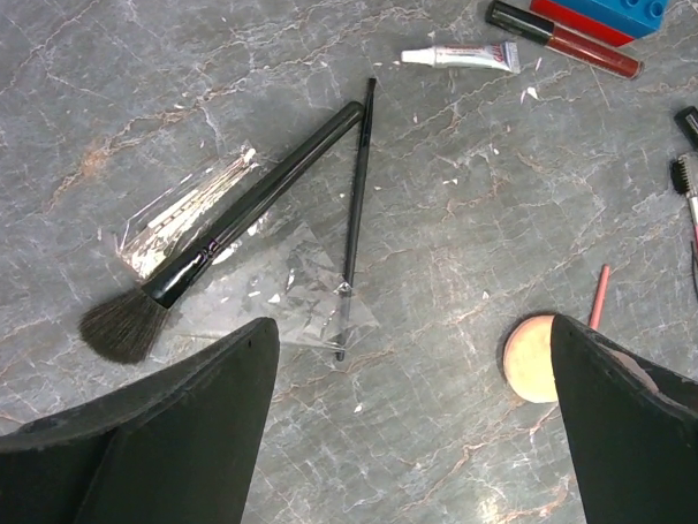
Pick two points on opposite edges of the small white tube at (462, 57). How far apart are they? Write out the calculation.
Actual size ≈ 7.0 cm
Edge pixels: (401, 57), (517, 57)
Size in pixels = 517 − 401 = 116 px
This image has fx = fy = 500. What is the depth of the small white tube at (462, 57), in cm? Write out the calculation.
Distance from the camera = focal length × actual size / size in pixels = 500 × 7.0 / 116 = 30.2 cm
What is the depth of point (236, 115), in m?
0.267
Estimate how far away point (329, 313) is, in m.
0.295
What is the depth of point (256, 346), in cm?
12.7
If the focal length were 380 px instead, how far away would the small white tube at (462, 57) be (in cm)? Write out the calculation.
Distance from the camera = focal length × actual size / size in pixels = 380 × 7.0 / 116 = 22.9 cm
